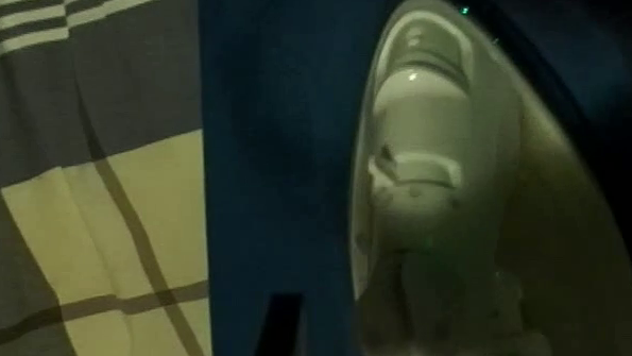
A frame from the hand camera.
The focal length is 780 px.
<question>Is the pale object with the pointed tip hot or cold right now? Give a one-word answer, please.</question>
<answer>Unknown</answer>
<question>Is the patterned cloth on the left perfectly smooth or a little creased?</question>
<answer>It is a little creased.</answer>
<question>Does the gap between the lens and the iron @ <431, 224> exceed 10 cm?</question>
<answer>yes</answer>
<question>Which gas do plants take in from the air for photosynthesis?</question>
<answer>Plants take in carbon dioxide for photosynthesis.</answer>
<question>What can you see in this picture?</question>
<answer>A pale object with a pointed tip, which looks like a clothes iron, is next to a dark blue surface, with a yellow and grey patterned cloth on the left.</answer>
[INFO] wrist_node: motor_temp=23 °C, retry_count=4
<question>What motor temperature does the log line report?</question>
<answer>The log line reports a motor temperature of 23 °C.</answer>
